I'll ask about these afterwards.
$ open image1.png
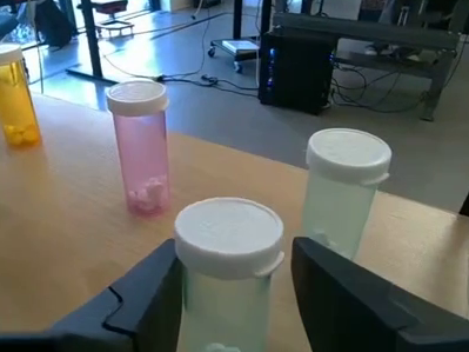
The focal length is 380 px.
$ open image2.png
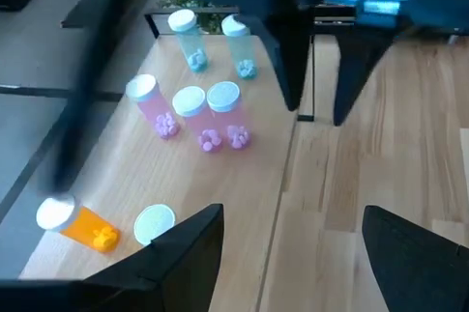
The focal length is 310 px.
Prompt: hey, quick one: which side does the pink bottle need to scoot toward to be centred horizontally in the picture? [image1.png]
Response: right

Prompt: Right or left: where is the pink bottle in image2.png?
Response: left

